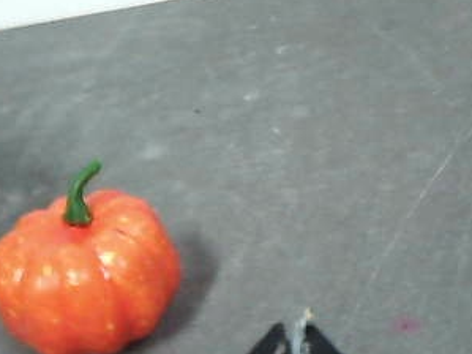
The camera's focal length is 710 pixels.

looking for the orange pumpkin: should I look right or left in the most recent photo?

Left.

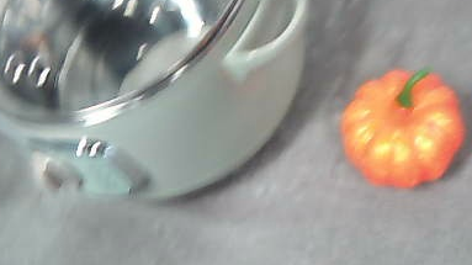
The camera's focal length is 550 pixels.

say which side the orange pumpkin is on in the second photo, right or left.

Right.

